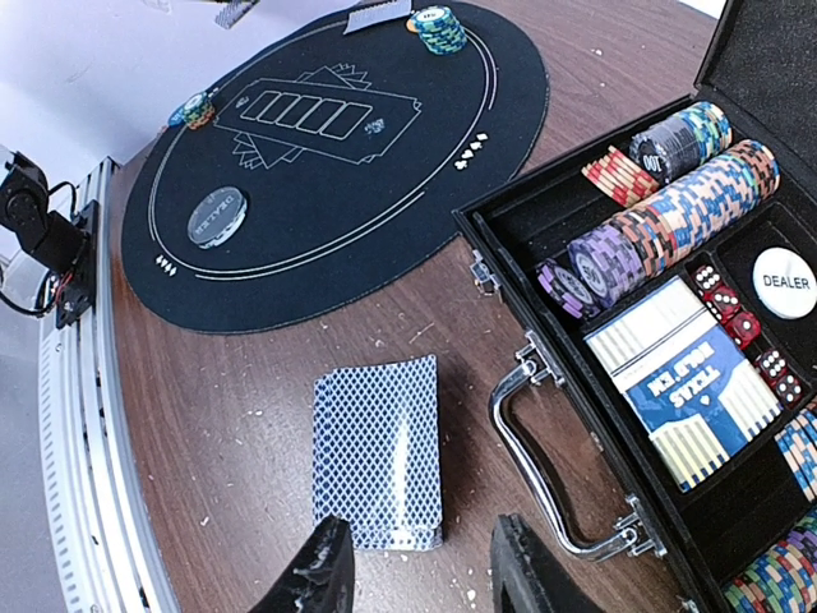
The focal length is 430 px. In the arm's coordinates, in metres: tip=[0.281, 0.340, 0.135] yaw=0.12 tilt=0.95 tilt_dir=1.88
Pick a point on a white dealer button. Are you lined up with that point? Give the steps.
White dealer button: at (784, 277)
Where the gripper would land if lowered vertically: (486, 528)
Offset right in the image ≈ 0.196 m
Offset up in the image ≈ 0.106 m
Image right, in the arm's axes = (cos(yaw), sin(yaw)) = (cos(0.12), sin(0.12)) = (0.993, 0.120)
Image up, in the arm's axes = (-sin(yaw), cos(yaw)) = (-0.120, 0.993)
Move = offset right · image right + offset up · image up = 0.196 · (0.993, 0.120) + 0.106 · (-0.120, 0.993) = (0.182, 0.129) m
New position = tip + move = (0.281, 0.340) + (0.182, 0.129) = (0.463, 0.469) m
Length of the move = √(0.182² + 0.129²) = 0.223 m
Lined up (within 0.02 m)? 0.223 ≥ 0.02, so no
